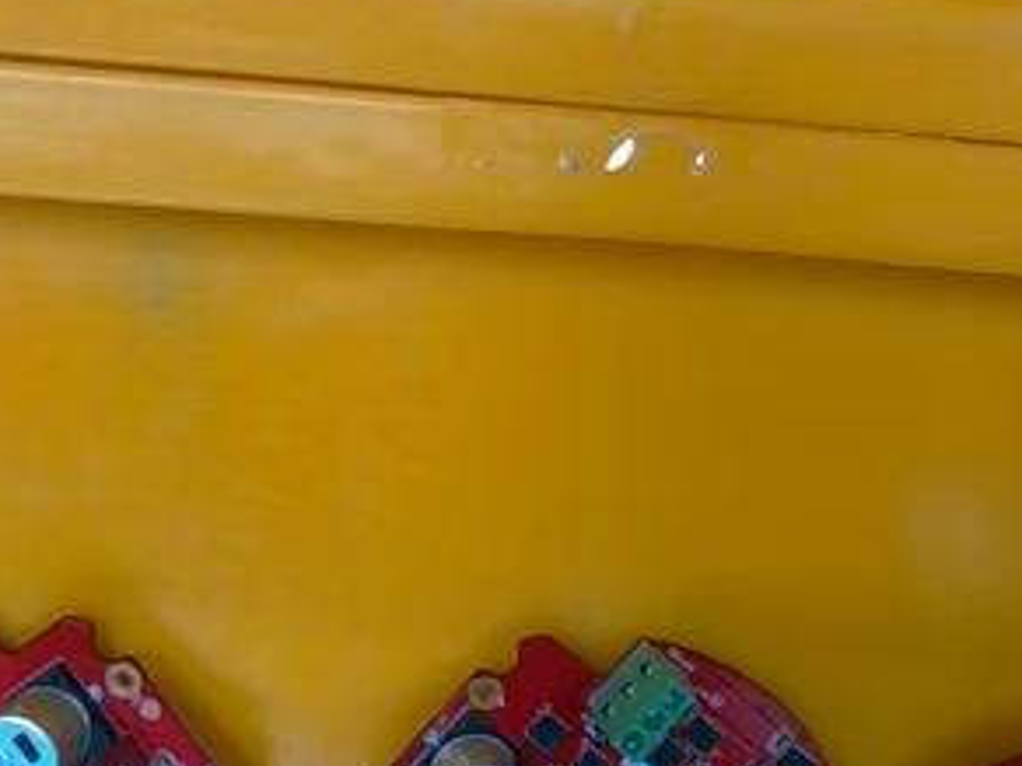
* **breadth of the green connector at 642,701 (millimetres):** 18
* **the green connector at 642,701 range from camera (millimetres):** 240
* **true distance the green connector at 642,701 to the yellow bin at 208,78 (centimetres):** 13.3
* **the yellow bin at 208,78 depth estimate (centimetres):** 15.5
